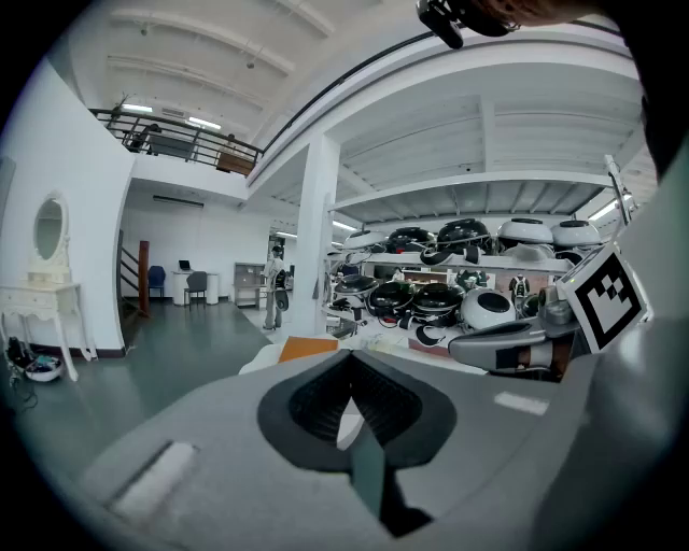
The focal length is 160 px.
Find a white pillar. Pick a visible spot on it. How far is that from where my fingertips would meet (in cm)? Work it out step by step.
Where the fingertips would meet: at (358, 347), depth ≈ 11.0 cm
White pillar: at (315, 237), depth ≈ 132.9 cm
Forward = object depth − fingertip depth = 132.9 − 11.0 = 121.9 cm
Right of the fingertips ≈ -27.2 cm
Down from the fingertips ≈ -35.4 cm
Straight-line distance = √(forward² + right² + down²) = √(121.9² + (-27.2)² + (-35.4)²) = 129.8 cm
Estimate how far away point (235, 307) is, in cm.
329.6
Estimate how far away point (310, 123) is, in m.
1.368
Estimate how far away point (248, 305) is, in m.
4.019
